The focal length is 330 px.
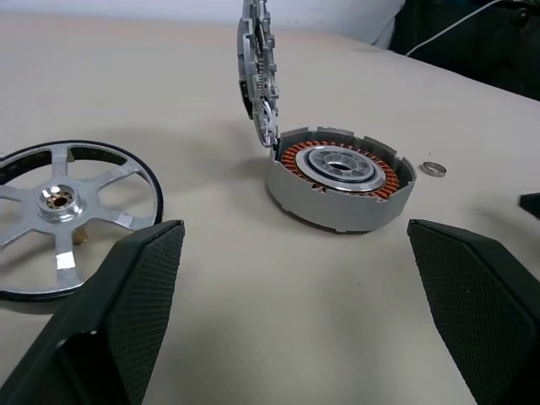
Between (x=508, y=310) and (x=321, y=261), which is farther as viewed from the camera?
(x=321, y=261)

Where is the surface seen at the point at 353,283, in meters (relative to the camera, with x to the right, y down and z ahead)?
(0.041, 0.038, 0.159)

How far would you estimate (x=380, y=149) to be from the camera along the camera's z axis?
0.231 meters

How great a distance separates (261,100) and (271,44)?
42mm

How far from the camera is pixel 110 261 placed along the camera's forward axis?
70 millimetres

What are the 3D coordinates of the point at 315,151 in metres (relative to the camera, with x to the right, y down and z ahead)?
(0.032, -0.036, 0.221)

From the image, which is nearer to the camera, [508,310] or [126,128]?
[508,310]

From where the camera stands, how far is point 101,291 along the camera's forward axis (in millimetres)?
61

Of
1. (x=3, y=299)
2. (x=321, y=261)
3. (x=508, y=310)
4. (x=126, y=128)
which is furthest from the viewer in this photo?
(x=126, y=128)

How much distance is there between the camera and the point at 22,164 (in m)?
0.149

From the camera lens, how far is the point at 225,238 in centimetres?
17.5

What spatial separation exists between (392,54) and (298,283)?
28.37 inches

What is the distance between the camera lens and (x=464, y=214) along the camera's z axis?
0.230 metres

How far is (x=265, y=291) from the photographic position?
14.9 centimetres

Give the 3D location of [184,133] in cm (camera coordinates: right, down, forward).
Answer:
(-6.6, -5.6, 26.0)

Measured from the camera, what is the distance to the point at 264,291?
0.488 ft

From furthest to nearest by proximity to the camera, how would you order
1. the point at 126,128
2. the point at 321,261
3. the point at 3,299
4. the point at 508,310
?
the point at 126,128
the point at 321,261
the point at 3,299
the point at 508,310

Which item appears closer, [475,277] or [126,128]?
[475,277]

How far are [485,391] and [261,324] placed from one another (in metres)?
0.083

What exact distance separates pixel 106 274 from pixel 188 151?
184 mm

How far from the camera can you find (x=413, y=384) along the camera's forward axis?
0.120m

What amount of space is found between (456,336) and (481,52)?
96.5 centimetres
